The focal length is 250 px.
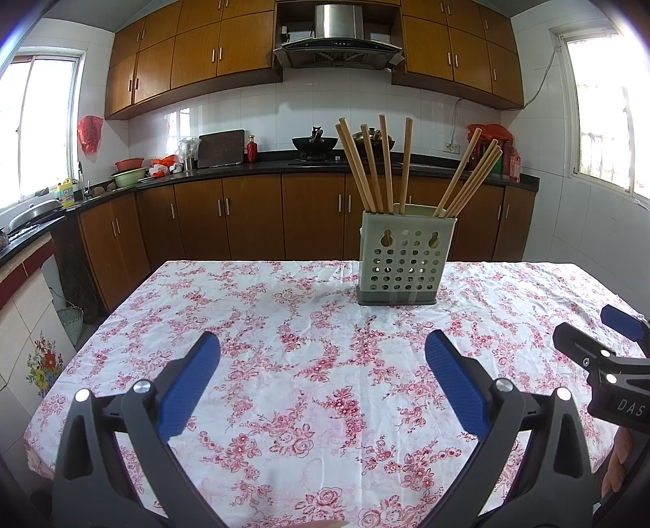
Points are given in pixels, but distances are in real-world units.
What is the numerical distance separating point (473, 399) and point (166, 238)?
1.903 m

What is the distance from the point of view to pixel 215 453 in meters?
0.153

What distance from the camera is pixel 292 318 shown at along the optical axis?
33.8cm

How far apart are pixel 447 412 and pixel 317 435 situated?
12.8 cm

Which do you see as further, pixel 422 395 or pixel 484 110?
pixel 484 110

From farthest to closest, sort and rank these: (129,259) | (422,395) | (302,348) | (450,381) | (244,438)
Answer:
(129,259), (302,348), (422,395), (244,438), (450,381)

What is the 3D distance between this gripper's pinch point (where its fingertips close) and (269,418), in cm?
13.5

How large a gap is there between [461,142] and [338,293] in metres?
2.102

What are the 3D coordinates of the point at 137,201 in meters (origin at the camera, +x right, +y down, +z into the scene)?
(-1.357, -0.463, 1.412)

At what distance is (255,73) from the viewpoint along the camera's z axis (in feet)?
4.301

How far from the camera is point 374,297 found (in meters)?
0.365

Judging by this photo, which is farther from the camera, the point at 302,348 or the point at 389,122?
the point at 389,122

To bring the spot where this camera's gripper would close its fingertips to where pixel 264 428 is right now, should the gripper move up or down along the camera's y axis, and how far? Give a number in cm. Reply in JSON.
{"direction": "down", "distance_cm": 11.2}

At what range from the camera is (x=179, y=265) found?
0.481 m

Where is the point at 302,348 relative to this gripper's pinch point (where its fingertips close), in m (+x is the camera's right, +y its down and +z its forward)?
(-0.024, 0.064, 0.154)

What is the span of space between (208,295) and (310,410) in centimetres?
26.4

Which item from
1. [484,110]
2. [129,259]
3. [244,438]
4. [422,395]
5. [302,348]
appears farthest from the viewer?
[484,110]

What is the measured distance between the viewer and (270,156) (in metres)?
1.827

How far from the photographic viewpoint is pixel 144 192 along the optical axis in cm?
138.7

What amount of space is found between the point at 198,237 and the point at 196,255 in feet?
0.443

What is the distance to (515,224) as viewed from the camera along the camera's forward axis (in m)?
1.474

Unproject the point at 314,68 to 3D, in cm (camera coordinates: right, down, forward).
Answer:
(-7.3, -155.6, 153.1)

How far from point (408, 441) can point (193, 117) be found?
94.41 inches

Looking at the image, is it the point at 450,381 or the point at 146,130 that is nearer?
the point at 450,381

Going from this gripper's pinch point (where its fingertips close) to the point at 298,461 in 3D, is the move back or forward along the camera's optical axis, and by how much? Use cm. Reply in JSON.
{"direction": "forward", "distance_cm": 2.6}

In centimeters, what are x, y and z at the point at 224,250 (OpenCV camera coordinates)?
(-66.2, -9.7, 157.8)

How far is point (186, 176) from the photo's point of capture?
141.9 cm
